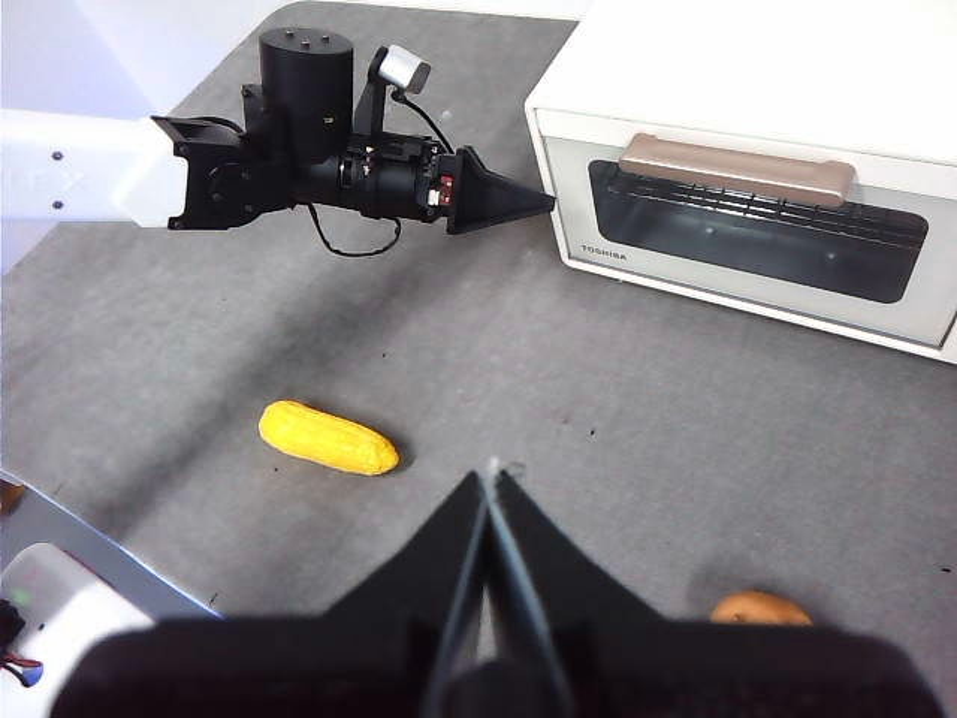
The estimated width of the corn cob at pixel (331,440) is 4 cm.
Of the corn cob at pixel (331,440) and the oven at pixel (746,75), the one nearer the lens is the oven.
